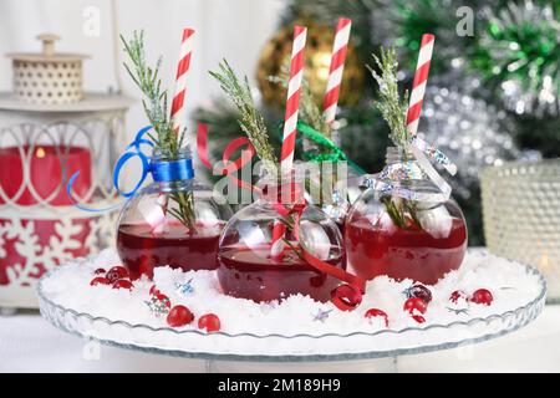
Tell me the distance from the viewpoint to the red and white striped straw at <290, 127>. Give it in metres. It's roughly 0.946 metres from the lens.
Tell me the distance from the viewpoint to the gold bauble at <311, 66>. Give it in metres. It's roughly 1.391 metres from the lens.
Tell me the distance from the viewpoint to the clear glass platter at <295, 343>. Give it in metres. It's roughly 0.876 metres from the lens.
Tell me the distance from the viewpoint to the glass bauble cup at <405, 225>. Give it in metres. It's roughly 0.982 metres from the lens.
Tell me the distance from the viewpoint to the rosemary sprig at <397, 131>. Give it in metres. It's roughly 0.987 metres from the lens.
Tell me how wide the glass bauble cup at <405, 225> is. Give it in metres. Best guess: 0.081 metres.
